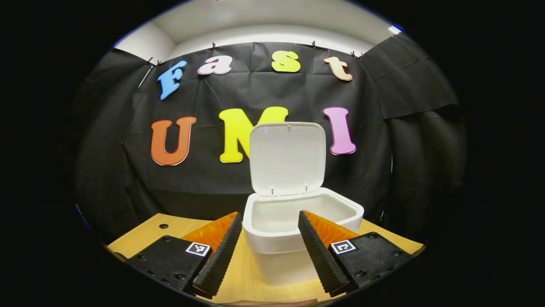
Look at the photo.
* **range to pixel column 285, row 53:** 641 millimeters
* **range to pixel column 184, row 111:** 547 millimeters
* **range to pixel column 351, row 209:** 178 millimeters
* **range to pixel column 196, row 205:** 510 millimeters
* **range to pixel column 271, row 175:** 300 millimeters
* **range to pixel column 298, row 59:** 656 millimeters
